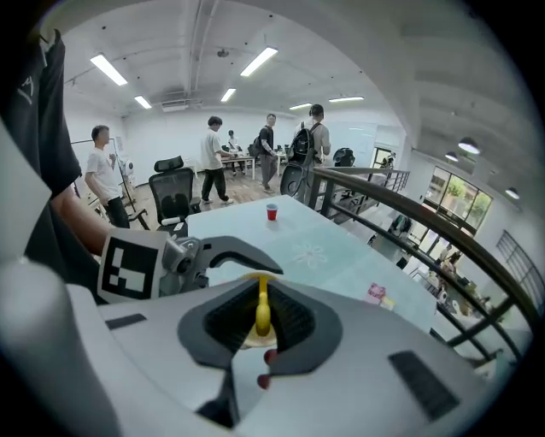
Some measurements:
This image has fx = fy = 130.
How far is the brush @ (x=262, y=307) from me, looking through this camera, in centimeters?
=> 9.5
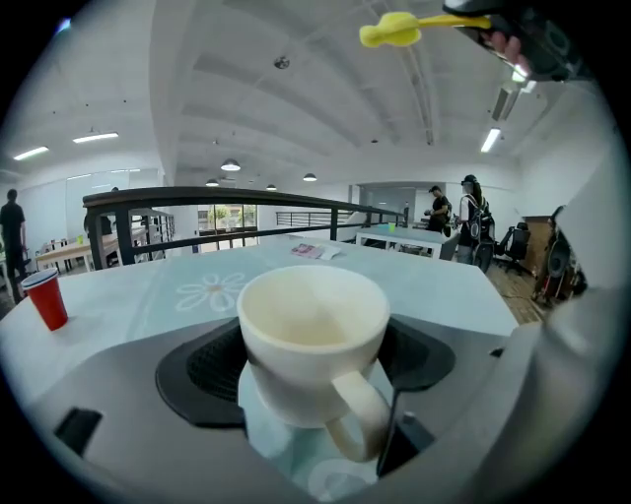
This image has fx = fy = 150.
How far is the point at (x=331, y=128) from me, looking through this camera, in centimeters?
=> 385.6
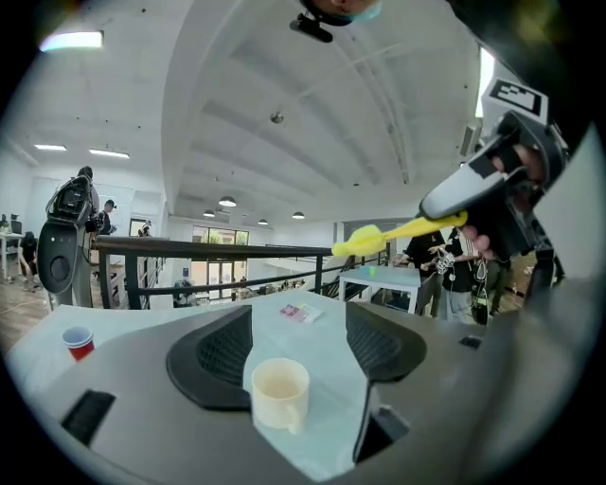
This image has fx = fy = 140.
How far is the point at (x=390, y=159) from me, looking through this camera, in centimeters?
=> 343.2
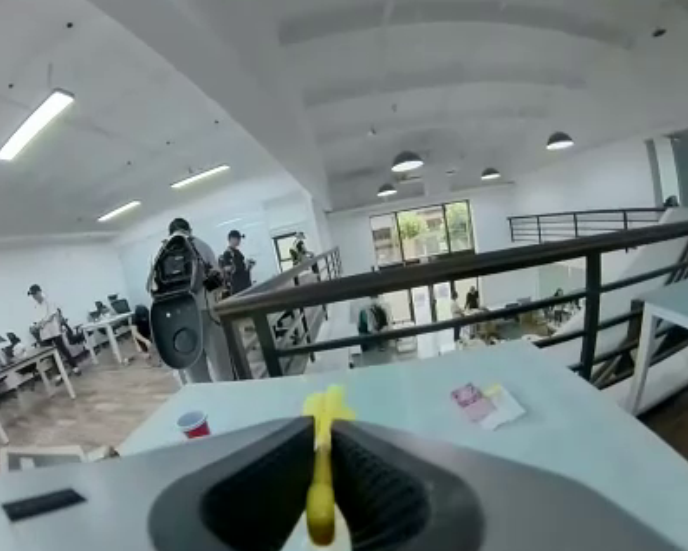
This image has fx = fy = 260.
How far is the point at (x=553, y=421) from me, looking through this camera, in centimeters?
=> 39.1
